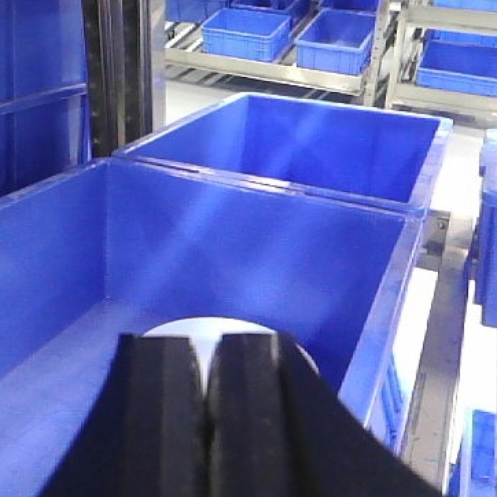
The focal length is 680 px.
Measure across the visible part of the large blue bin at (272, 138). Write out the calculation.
Actual size ~ 33.4 cm
Opposite edges: (178, 122), (440, 168)
Size in pixels = sqrt((440 - 178)**2 + (168 - 122)**2) = 266 px
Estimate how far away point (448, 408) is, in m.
0.60
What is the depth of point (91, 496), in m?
0.08
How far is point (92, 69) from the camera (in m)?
0.95
